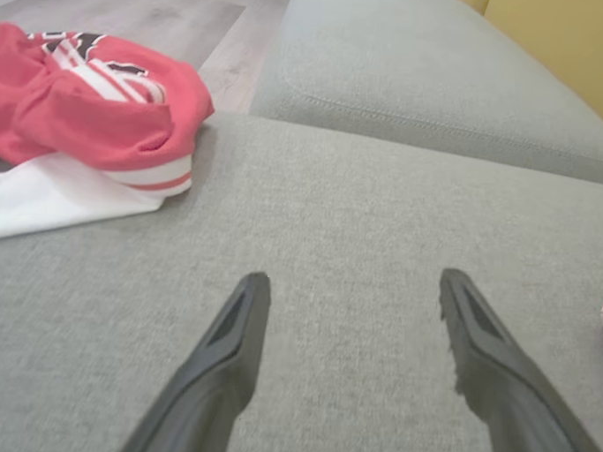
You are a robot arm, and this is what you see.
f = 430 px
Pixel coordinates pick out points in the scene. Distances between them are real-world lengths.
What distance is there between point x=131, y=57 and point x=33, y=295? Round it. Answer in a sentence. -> The distance separating point x=131, y=57 and point x=33, y=295 is roughly 8 inches.
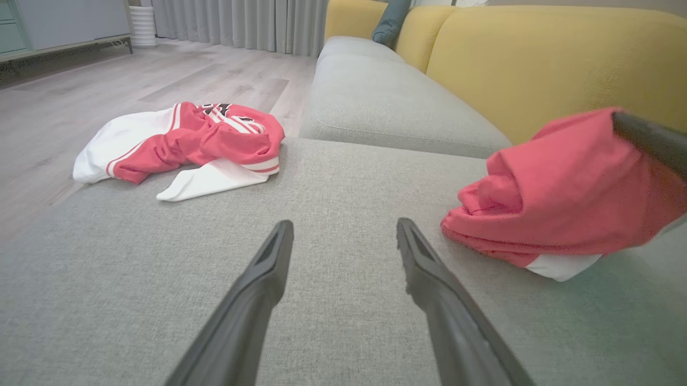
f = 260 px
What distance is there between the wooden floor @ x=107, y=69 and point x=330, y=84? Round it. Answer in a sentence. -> The distance separating the wooden floor @ x=107, y=69 and point x=330, y=84 is roughly 81 inches.
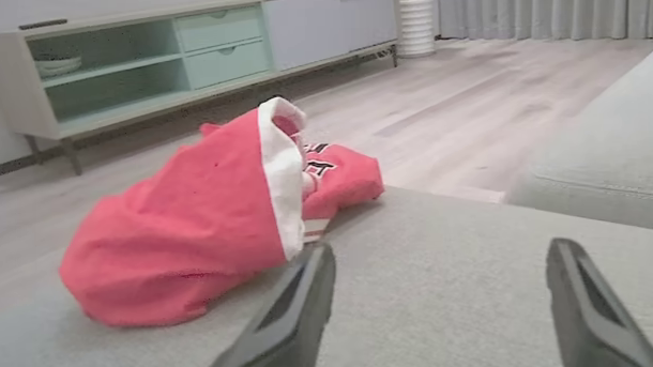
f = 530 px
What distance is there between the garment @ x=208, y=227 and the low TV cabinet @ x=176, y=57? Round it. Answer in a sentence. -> The distance separating the garment @ x=208, y=227 and the low TV cabinet @ x=176, y=57 is roughly 84 inches.
